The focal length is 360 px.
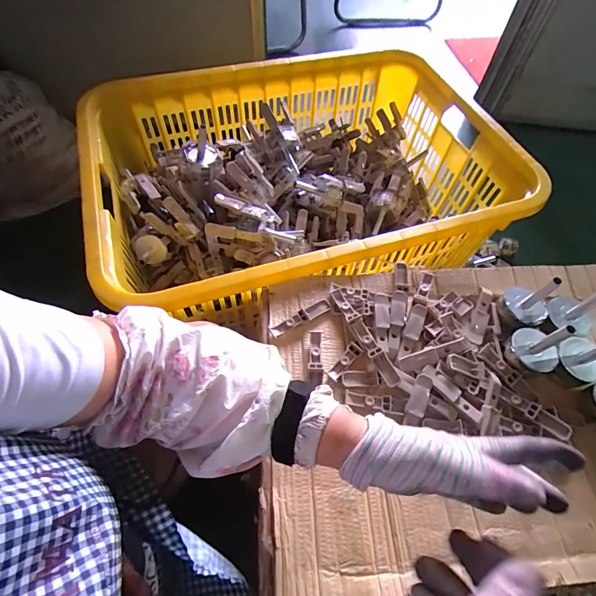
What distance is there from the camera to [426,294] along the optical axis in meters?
0.541

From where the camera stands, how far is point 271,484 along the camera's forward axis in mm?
410

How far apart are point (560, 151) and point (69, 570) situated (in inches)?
75.86

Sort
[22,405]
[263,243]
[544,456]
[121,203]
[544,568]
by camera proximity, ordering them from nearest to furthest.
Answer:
1. [22,405]
2. [544,456]
3. [544,568]
4. [263,243]
5. [121,203]

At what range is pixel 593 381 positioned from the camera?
0.471 metres

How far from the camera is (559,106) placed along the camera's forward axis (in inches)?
54.21

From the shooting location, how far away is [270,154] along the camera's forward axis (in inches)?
32.61

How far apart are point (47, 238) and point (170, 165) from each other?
2.061 feet

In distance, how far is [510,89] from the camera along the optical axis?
134.6cm

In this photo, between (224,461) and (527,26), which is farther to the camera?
(527,26)

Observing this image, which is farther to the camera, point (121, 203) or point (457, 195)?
point (457, 195)

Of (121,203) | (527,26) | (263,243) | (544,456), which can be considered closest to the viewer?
(544,456)

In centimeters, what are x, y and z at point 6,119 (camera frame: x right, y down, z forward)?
(-78.0, -47.7, 96.0)

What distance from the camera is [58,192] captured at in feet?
3.701

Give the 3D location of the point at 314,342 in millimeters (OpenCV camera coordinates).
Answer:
(23, 61, 496)

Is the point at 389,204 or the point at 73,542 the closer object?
the point at 73,542

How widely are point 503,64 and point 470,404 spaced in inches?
56.49

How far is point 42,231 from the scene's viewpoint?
1143 mm

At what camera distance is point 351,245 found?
56.8 centimetres

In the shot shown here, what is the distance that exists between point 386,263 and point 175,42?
603mm

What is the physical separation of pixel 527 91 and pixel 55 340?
1686 mm

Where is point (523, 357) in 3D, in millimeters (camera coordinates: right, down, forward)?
(300, 79, 478)

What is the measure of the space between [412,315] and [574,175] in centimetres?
148.9
